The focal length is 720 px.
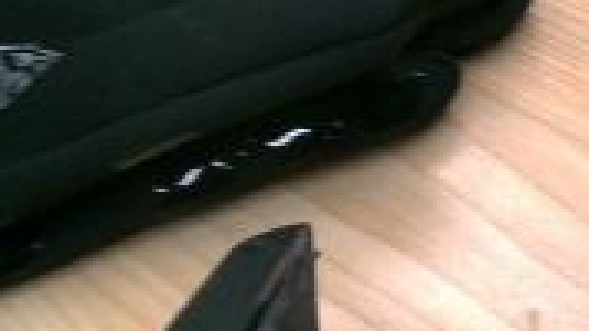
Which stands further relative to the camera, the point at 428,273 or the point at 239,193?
the point at 239,193

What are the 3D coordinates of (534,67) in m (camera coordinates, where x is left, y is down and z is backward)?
(-0.053, -0.022, -0.156)

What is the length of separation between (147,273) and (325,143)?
1.65 inches

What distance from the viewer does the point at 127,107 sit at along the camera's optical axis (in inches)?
5.54

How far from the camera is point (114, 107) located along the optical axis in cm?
14.1

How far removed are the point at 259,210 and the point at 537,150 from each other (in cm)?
5.8

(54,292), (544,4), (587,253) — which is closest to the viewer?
(587,253)

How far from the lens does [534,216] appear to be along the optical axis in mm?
133

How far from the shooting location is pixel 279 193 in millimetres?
149

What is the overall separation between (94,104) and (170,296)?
3.7 centimetres

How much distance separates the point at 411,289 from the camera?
129 millimetres

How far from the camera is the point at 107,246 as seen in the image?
0.150 metres

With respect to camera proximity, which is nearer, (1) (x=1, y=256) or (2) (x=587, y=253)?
(2) (x=587, y=253)

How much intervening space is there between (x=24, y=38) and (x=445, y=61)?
3.35 inches

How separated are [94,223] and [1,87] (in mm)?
32

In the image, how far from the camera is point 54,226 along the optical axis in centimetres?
14.7

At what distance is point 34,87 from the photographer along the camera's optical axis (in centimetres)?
14.8

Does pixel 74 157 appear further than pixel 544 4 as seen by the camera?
No

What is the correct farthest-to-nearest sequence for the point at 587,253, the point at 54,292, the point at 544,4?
the point at 544,4 → the point at 54,292 → the point at 587,253

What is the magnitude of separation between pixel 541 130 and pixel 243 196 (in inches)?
2.47

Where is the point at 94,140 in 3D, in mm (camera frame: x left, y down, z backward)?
(34, -4, -140)

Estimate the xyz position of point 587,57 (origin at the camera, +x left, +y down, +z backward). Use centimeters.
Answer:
(-6.6, -2.5, -15.5)

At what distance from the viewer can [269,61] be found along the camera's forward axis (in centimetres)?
14.1
